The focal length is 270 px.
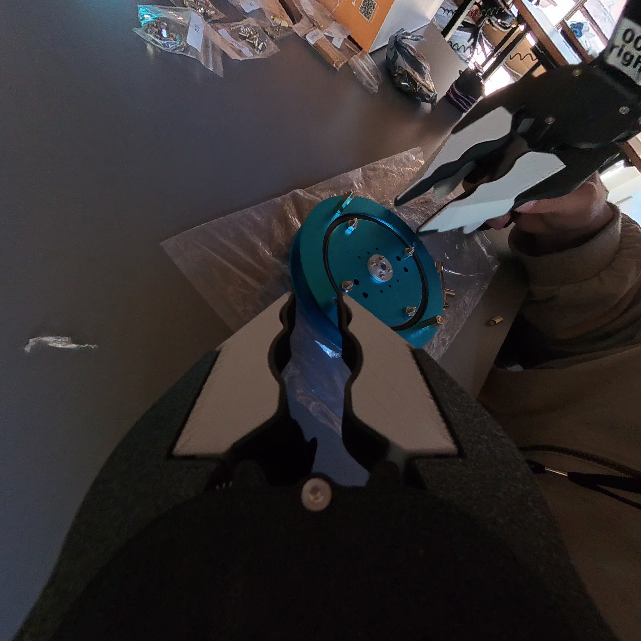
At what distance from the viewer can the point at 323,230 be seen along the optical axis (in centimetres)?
17.3

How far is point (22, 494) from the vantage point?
9.7cm

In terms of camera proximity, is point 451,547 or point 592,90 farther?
point 592,90

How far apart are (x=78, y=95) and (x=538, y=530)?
0.267 metres

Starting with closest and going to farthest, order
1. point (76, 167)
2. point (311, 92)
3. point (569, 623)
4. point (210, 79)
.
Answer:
1. point (569, 623)
2. point (76, 167)
3. point (210, 79)
4. point (311, 92)

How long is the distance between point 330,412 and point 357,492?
0.113 metres

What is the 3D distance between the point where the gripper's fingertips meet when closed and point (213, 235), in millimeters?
77

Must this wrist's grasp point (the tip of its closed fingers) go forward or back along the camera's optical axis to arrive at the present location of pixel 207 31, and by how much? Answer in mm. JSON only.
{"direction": "forward", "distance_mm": 58}

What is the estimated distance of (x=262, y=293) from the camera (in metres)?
0.168

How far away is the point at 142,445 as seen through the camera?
0.064 metres

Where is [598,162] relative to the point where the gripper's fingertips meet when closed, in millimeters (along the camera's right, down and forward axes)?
(186, -92, 28)

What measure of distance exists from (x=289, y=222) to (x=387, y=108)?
0.246 meters

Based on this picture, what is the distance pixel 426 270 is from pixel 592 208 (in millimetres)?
164

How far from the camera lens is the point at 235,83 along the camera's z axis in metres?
0.217

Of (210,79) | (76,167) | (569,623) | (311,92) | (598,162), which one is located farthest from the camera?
(311,92)

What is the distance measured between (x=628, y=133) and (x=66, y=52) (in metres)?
0.360

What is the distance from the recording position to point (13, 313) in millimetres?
112

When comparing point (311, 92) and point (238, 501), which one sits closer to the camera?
point (238, 501)

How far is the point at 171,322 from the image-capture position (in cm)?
13.9

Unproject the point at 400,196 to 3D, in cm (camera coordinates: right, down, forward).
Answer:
(6.3, -9.7, 21.1)

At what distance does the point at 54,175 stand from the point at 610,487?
1.408 ft

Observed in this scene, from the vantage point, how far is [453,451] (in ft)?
0.208

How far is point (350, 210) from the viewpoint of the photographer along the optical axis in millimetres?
192

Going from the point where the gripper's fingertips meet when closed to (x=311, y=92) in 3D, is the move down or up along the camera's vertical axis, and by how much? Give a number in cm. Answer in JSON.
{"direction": "up", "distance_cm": 20.7}

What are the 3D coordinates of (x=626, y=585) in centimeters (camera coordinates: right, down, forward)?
(20.0, 17.3, 17.6)

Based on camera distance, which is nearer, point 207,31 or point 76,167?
point 76,167

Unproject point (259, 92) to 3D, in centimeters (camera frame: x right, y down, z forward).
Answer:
(-5.1, -19.2, 22.7)
